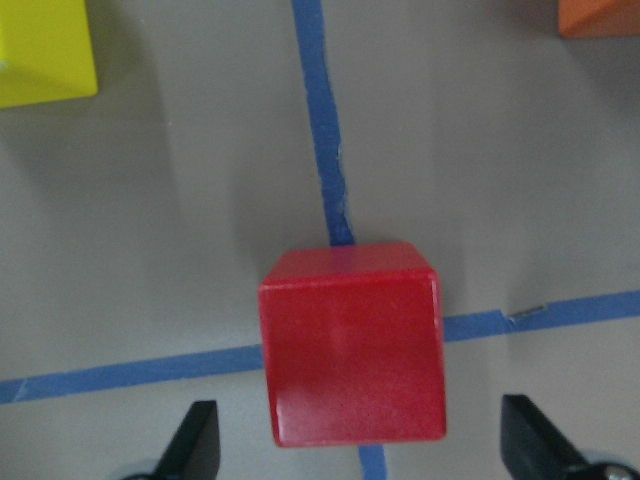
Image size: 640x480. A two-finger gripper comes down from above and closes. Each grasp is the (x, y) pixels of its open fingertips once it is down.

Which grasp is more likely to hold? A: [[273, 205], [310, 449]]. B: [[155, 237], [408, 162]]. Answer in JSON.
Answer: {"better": "A", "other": "misses"}

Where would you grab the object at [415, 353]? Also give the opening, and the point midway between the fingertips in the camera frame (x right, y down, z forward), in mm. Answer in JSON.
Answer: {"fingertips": [[245, 334], [461, 319]], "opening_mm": 73, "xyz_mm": [10, 29, 157]}

